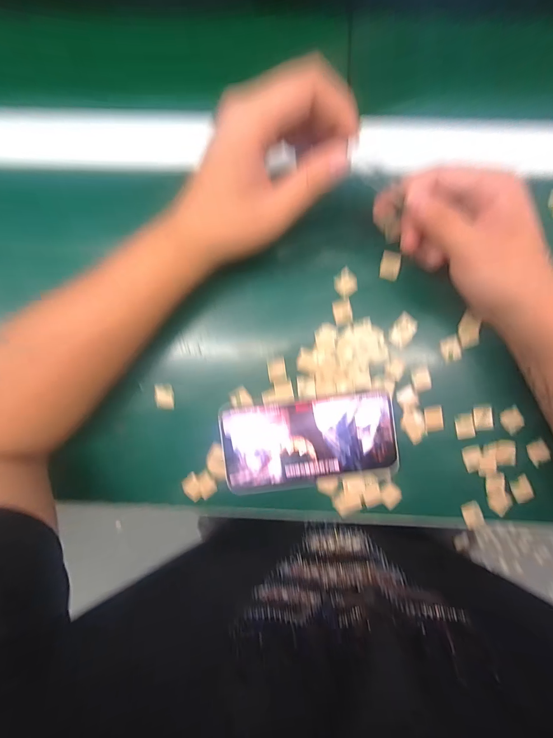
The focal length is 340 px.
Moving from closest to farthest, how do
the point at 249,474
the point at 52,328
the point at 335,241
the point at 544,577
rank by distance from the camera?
the point at 52,328 → the point at 249,474 → the point at 335,241 → the point at 544,577

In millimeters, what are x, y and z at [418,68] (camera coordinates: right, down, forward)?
(176, -372, 417)

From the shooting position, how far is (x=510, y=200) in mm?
210

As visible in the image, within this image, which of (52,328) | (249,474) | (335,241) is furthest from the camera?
(335,241)

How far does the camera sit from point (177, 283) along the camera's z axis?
0.785 ft

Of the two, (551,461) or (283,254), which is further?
(283,254)

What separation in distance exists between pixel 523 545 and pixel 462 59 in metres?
1.21

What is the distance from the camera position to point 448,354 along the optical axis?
288mm

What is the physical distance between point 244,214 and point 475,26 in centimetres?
39.6

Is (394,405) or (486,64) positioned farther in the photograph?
(486,64)

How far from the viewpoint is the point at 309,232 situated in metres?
0.36

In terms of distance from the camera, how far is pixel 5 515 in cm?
19.9

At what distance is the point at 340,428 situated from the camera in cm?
28.3

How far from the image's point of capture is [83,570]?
0.776ft

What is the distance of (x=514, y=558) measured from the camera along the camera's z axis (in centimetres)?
101.7

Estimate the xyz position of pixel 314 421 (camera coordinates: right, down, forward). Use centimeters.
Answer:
(3.2, 4.5, 28.4)

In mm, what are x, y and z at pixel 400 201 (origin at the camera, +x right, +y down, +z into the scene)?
(83, -112, 225)

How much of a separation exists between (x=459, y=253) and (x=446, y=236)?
14 mm

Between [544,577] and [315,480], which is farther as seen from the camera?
[544,577]

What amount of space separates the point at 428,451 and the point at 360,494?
0.227ft

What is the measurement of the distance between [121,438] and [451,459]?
0.29m

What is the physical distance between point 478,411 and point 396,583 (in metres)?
0.16

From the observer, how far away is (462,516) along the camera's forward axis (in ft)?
0.95
